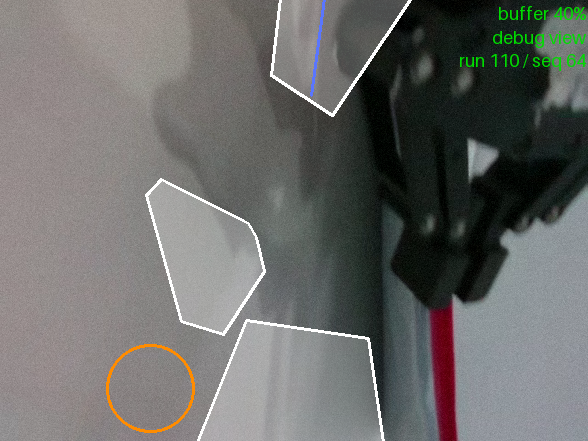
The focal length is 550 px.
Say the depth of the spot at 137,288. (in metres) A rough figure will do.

It's about 0.11 m away.

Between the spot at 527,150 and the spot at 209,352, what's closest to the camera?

The spot at 527,150 is closer.

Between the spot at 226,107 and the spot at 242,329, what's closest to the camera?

The spot at 226,107 is closer to the camera.

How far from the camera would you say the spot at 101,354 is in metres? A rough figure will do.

0.11 m.

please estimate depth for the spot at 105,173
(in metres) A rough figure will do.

That's 0.10 m.

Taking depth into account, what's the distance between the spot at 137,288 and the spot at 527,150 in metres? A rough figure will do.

Approximately 0.07 m.

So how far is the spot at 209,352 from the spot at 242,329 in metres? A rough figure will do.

Just about 0.01 m.

